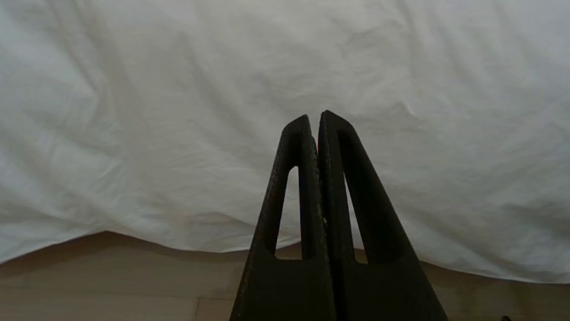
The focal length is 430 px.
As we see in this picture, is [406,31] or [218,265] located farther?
[218,265]

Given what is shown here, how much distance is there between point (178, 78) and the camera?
0.405 m

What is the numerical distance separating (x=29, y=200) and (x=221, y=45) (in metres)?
0.306

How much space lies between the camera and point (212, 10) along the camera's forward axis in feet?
1.250

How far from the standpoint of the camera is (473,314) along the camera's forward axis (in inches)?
29.88

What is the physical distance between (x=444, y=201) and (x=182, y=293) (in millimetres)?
509

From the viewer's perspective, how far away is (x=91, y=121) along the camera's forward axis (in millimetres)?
455

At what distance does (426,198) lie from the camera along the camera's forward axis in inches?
17.82

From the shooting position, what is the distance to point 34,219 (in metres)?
0.569

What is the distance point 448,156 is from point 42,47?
40.8cm

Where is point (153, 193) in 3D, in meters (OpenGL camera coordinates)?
(-0.148, -0.037, -0.489)

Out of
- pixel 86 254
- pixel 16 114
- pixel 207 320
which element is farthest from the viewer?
pixel 86 254

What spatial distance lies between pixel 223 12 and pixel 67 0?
0.146m

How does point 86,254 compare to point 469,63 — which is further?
point 86,254

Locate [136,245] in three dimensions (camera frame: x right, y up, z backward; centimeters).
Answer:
(-28.0, -15.9, -82.2)

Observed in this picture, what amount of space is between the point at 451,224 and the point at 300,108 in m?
0.212

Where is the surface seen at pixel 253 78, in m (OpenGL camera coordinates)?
(-0.029, 0.075, -0.396)

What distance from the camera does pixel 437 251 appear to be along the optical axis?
1.690ft

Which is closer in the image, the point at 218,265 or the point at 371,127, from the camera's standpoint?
the point at 371,127

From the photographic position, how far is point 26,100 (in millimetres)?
437

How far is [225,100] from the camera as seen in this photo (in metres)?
0.408

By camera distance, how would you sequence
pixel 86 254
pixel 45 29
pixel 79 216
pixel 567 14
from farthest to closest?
pixel 86 254 > pixel 79 216 > pixel 45 29 > pixel 567 14

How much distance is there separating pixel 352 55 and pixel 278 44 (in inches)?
2.65
